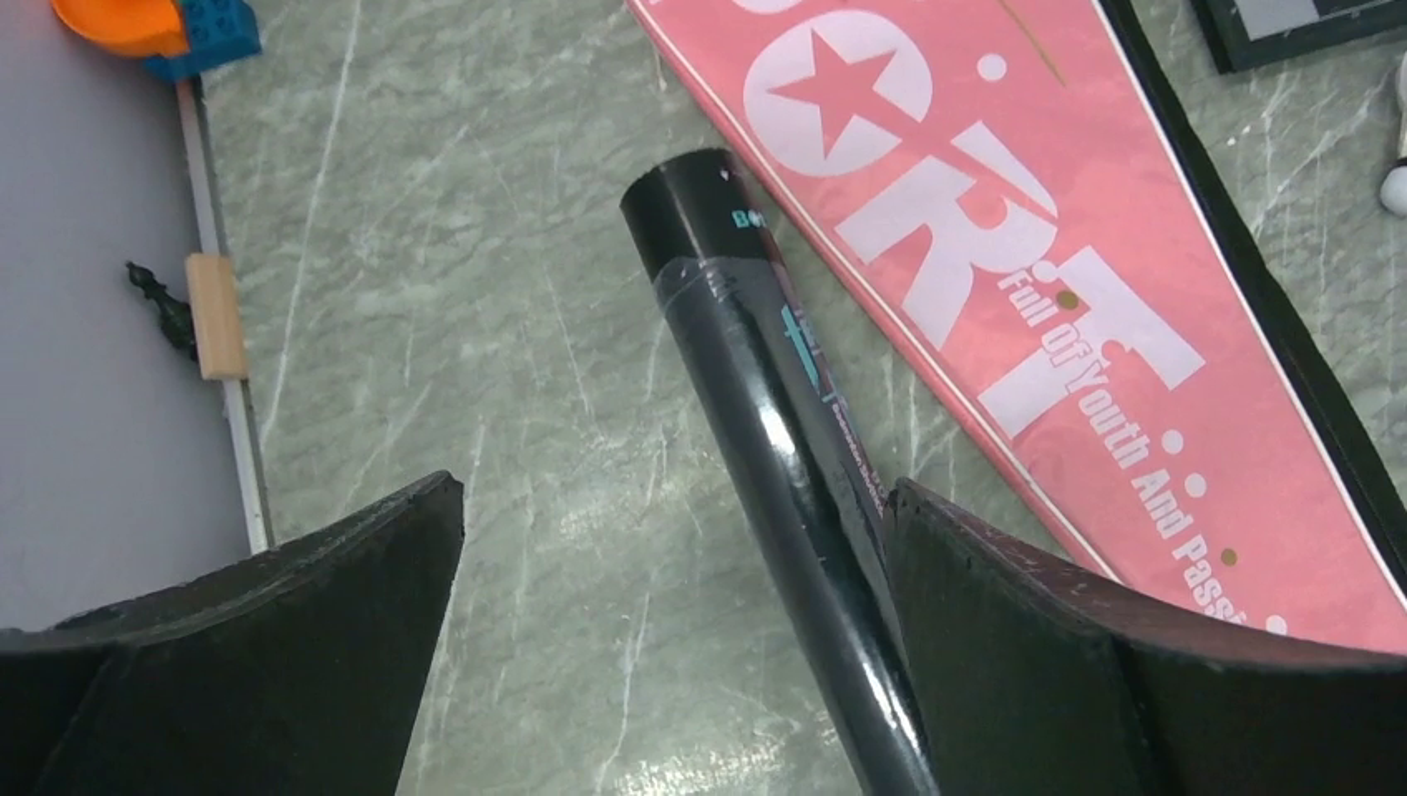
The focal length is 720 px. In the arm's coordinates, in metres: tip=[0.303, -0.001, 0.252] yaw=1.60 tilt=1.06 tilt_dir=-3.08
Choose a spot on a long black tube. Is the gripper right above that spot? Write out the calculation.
Long black tube: at (774, 407)
Spot straight below the gripper: (723, 510)
Offset right in the image ≈ 0.026 m
Offset up in the image ≈ 0.046 m
Image right, in the arm's axes = (cos(yaw), sin(yaw)) = (cos(1.60), sin(1.60)) = (-0.029, 1.000)
Image up, in the arm's axes = (-sin(yaw), cos(yaw)) = (-1.000, -0.029)
Move = offset right * image right + offset up * image up = 0.026 * (-0.029, 1.000) + 0.046 * (-1.000, -0.029) = (-0.047, 0.025) m
New position = tip + move = (0.303, -0.001) + (-0.047, 0.025) = (0.256, 0.024) m
Distance to move = sqrt((-0.047)^2 + 0.025^2) = 0.053 m
Lined up (within 0.02 m)? 0.053 >= 0.02, so no
